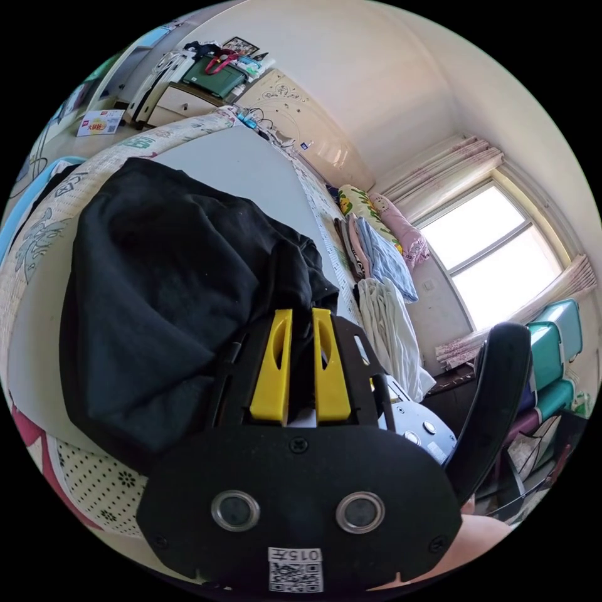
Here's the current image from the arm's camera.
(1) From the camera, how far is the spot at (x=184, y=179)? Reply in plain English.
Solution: The spot at (x=184, y=179) has a depth from the camera of 16.8 cm.
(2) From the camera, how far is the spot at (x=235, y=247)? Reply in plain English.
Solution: The spot at (x=235, y=247) has a depth from the camera of 17.4 cm.
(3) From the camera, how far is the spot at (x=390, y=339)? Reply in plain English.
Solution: The spot at (x=390, y=339) has a depth from the camera of 49.3 cm.
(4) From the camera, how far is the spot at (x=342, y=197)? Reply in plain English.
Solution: The spot at (x=342, y=197) has a depth from the camera of 172.5 cm.
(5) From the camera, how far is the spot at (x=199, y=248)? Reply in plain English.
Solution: The spot at (x=199, y=248) has a depth from the camera of 12.7 cm.
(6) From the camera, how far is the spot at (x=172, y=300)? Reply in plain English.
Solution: The spot at (x=172, y=300) has a depth from the camera of 11.0 cm.
